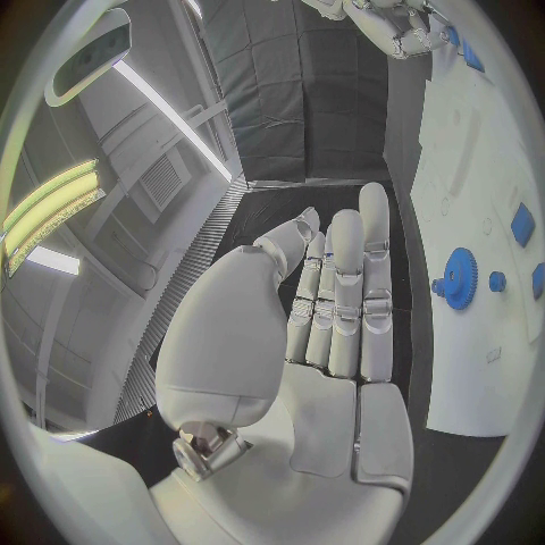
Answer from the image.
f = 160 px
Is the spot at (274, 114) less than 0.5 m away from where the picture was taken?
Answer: No
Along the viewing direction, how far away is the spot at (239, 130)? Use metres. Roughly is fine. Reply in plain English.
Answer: From where the picture was taken, the spot at (239, 130) is about 1.05 m away.
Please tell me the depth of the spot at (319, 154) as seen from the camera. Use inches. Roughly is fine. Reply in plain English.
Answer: The range from the camera to the spot at (319, 154) is 40 in.
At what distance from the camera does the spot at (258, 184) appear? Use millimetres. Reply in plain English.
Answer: The camera sees the spot at (258, 184) at a depth of 1453 mm.
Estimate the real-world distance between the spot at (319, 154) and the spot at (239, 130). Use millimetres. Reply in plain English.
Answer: Going straight from the spot at (319, 154) to the spot at (239, 130) covers 684 mm.
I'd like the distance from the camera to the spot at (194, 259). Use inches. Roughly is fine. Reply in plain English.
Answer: The estimated depth of the spot at (194, 259) from the camera is 47 in.
